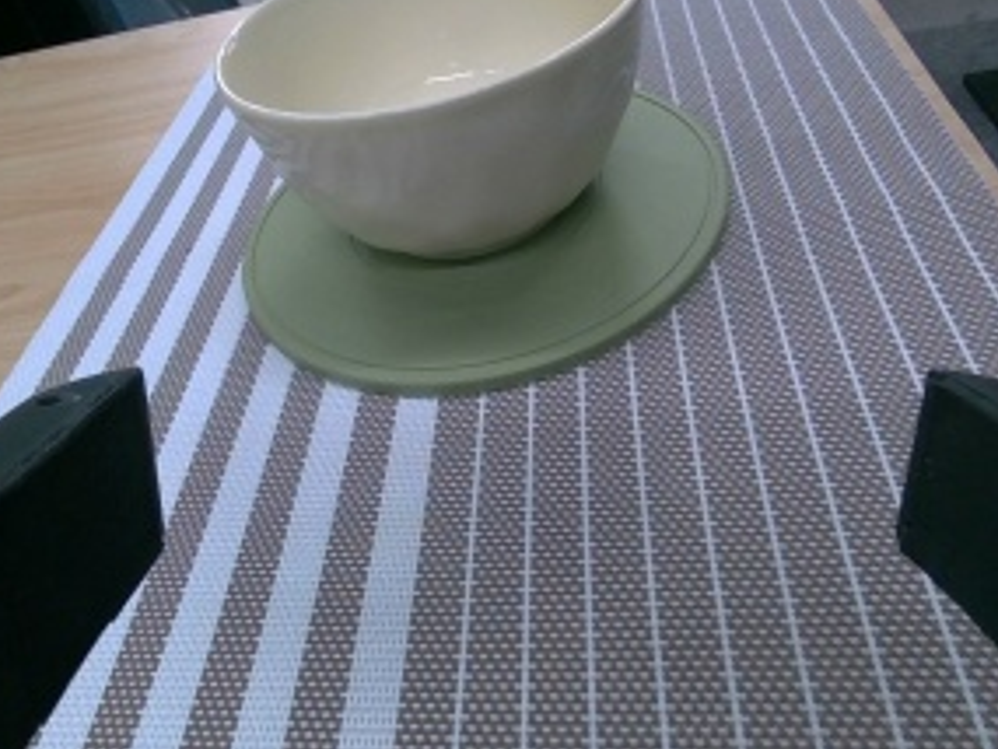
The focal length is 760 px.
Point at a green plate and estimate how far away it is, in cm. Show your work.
Location: (400, 323)
Edge pixels: (261, 323), (725, 200)
Span in the image = √((725 − 261)² + (323 − 200)²) = 480 px
True span ≈ 14.4 cm
Distance from the camera = focal length × true span ÷ span in the image = 760 × 14.4 ÷ 480 = 22.8 cm
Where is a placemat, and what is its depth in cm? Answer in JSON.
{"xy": [565, 568], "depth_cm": 16.1}
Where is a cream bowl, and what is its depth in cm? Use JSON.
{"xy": [425, 75], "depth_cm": 26.8}
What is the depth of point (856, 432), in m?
0.169
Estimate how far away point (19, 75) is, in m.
0.460
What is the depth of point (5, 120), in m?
0.413
